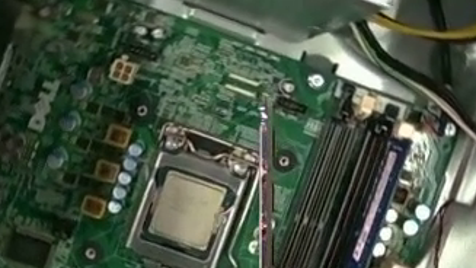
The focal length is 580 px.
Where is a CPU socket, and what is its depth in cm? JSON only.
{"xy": [201, 184], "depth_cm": 28.2}
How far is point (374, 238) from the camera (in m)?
0.27
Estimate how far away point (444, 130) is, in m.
0.29
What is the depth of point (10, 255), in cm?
28.1
